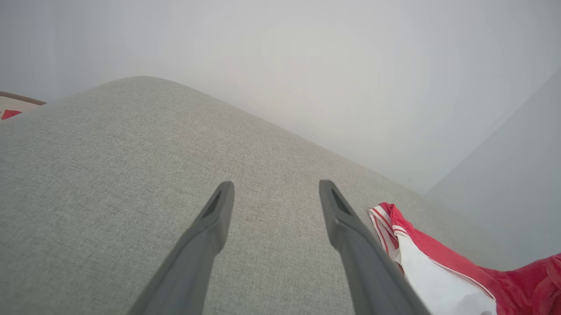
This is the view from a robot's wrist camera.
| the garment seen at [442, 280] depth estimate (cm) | 28 |
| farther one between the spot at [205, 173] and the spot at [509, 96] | spot at [509, 96] |
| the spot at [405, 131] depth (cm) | 71 |
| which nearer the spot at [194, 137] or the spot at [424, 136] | spot at [194, 137] |
